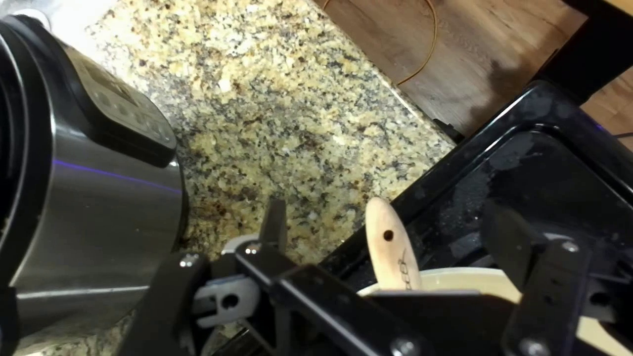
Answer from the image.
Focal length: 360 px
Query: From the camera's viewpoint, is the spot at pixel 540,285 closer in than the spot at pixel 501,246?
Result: Yes.
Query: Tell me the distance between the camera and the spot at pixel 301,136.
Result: I'd estimate 36.4 cm.
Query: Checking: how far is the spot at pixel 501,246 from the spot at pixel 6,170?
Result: They're about 23.7 cm apart.
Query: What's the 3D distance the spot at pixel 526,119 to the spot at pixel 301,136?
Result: Around 19.7 cm, point to point.
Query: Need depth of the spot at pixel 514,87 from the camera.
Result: Somewhere near 120.7 cm.
